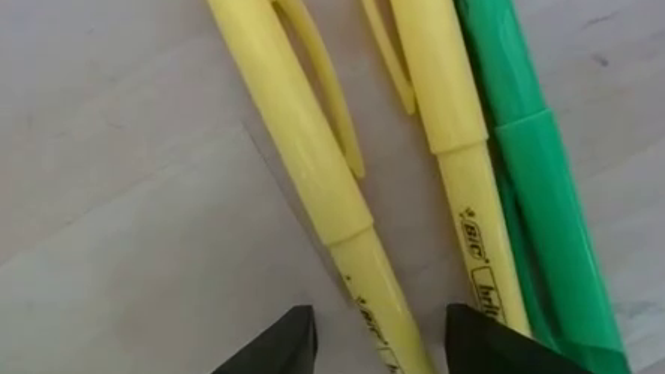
- Treating the picture as a map oriented with south at the top, which is further south: the yellow marker located at (429, 24) or the green marker located at (587, 340)?
(A) the green marker
(B) the yellow marker
- (B)
- Which direction, right or left, in the image should the yellow marker located at (429, 24) be carried to place it onto the green marker located at (587, 340)?
(A) right
(B) left
- (A)
- To put the green marker located at (587, 340) at the image centre by sliding the object itself, should it move right or left?
(A) left
(B) right
- (A)
